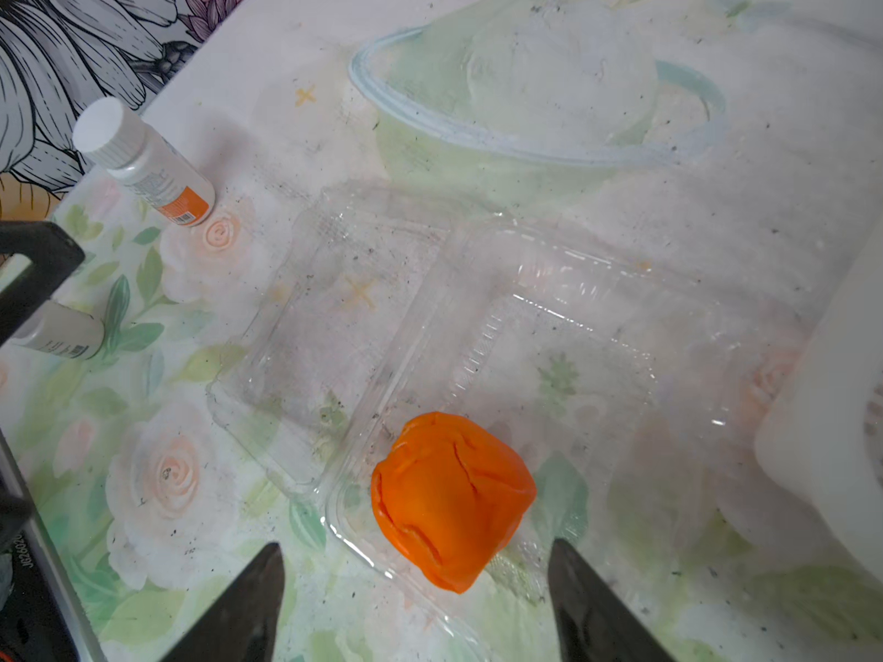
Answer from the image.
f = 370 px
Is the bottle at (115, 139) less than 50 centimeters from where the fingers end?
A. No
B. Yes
B. Yes
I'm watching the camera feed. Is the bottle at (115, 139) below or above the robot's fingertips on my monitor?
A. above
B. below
A. above
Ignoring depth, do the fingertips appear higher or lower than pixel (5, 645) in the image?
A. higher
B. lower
A. higher
